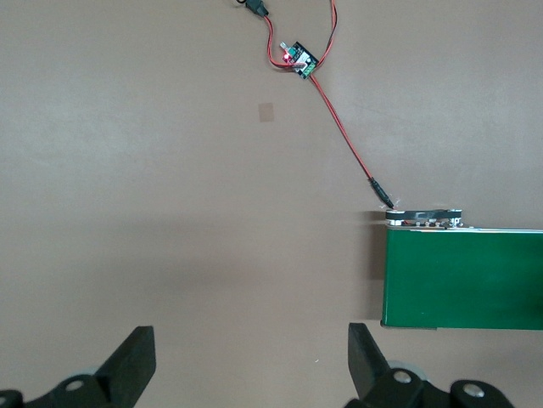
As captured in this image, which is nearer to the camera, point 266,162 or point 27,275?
point 266,162

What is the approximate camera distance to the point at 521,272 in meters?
0.474

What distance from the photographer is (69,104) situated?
21.57 inches

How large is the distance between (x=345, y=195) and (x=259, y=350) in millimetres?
313

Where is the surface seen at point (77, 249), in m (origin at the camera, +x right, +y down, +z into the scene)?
(-0.348, 0.074, 0.578)

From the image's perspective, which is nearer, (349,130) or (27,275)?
(349,130)

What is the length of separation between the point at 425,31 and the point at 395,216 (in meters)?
0.294

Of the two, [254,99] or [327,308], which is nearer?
[254,99]

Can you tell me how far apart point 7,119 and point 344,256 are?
0.617 m

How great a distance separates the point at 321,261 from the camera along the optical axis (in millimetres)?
560

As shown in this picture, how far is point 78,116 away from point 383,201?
1.743ft

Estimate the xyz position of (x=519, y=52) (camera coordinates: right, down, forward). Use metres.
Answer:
(0.380, -0.240, 0.505)

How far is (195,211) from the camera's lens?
56.0 cm

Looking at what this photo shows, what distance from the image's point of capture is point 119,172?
558mm

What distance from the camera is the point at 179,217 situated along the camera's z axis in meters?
0.562

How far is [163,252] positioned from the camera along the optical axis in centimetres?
57.1

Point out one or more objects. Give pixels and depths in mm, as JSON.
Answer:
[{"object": "small circuit board", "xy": [301, 62], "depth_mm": 513}]

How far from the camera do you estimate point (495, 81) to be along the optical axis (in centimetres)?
51.2
